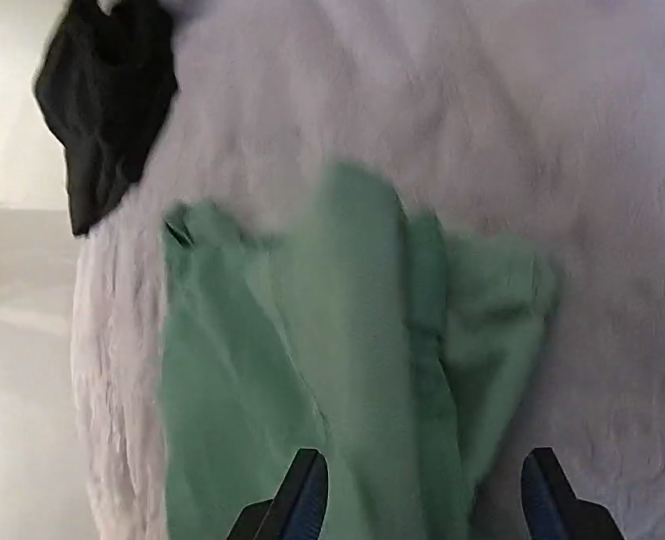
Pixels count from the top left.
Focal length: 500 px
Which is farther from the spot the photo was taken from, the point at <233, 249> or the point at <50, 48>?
The point at <50, 48> is deeper.

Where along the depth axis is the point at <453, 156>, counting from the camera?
Depth: 19.9 cm.

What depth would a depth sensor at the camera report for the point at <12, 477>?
It's roughly 113.2 cm from the lens.

